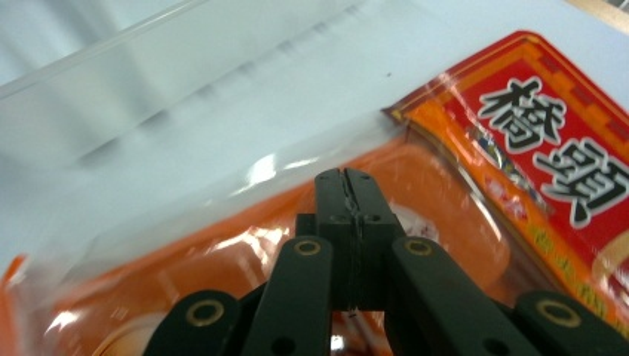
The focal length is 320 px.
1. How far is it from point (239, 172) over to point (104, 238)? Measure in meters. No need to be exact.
0.06 m
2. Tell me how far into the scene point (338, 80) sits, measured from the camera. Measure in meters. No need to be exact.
0.17 m
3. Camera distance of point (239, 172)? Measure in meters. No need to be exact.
0.14 m
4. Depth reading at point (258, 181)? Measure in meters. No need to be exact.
0.14 m
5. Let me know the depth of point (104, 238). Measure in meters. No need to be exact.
0.13 m
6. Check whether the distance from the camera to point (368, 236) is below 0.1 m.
yes
